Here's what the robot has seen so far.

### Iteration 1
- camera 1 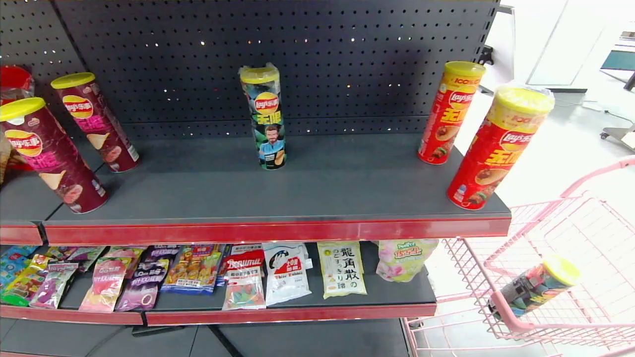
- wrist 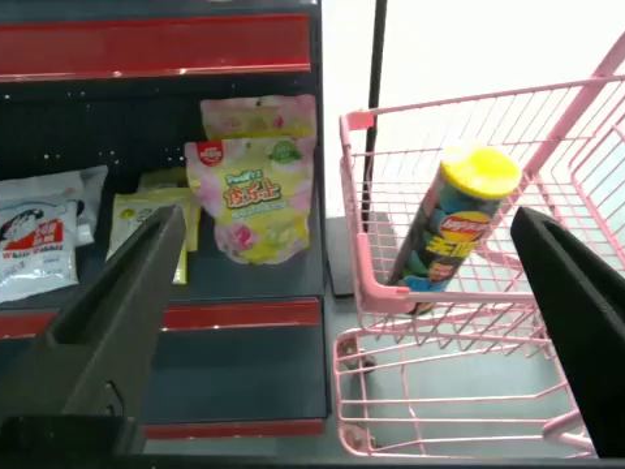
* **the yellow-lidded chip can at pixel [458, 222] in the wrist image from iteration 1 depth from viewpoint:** 381 millimeters.

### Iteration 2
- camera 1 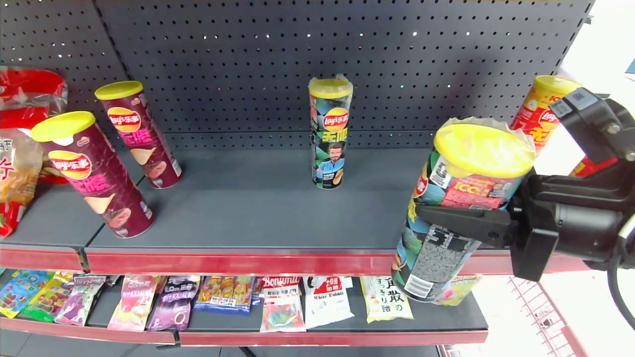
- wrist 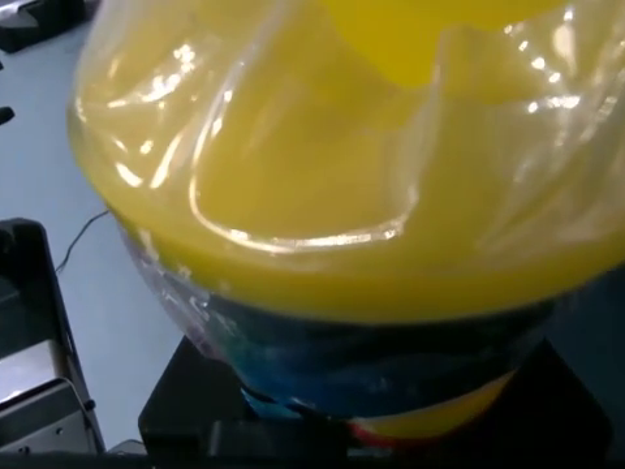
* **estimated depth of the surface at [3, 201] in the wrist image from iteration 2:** 1658 millimeters.

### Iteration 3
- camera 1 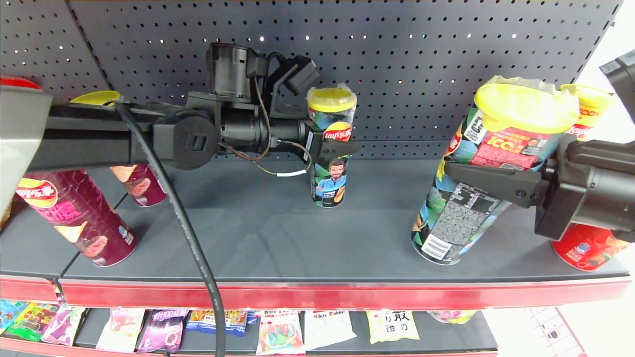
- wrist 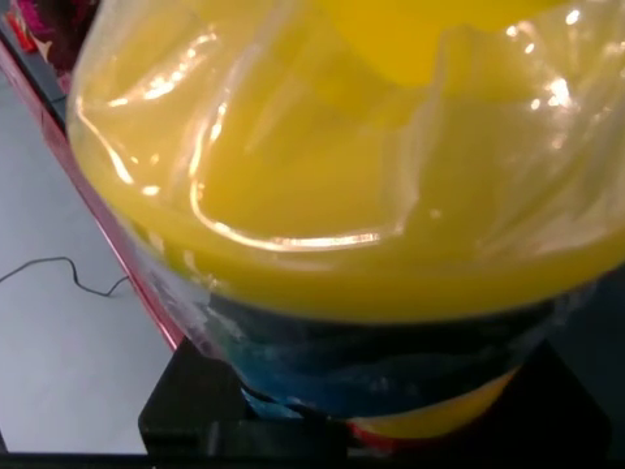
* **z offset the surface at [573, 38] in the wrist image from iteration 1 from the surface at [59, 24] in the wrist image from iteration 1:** 2049 millimeters.
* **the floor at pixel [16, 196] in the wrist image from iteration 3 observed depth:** 1714 millimeters.
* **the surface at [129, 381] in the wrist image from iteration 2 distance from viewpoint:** 1233 millimeters.
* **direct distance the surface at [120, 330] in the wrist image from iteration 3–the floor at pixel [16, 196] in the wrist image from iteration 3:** 849 millimeters.
